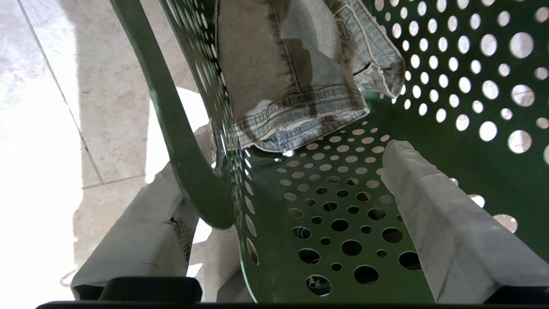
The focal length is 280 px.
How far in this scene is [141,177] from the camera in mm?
471

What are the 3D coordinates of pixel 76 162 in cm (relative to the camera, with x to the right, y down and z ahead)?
(-31.8, 0.8, 44.8)

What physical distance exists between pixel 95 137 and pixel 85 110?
0.144 ft

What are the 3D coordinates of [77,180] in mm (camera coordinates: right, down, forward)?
(-324, 38, 457)

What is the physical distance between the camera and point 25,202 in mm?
457

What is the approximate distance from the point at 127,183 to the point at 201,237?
0.160 m

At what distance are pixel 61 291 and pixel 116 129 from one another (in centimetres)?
33.2

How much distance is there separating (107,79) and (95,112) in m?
0.054

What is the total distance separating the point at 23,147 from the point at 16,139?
1.5 centimetres

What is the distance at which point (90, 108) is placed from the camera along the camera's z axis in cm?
42.9

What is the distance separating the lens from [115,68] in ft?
1.384

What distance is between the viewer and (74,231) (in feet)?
1.588

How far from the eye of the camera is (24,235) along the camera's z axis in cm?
47.3

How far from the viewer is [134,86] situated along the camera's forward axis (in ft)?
1.419

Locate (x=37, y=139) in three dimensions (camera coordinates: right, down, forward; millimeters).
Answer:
(-366, -28, 430)

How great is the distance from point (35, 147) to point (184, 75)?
0.841ft

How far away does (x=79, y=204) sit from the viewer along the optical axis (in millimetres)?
469

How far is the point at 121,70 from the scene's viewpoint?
424 millimetres
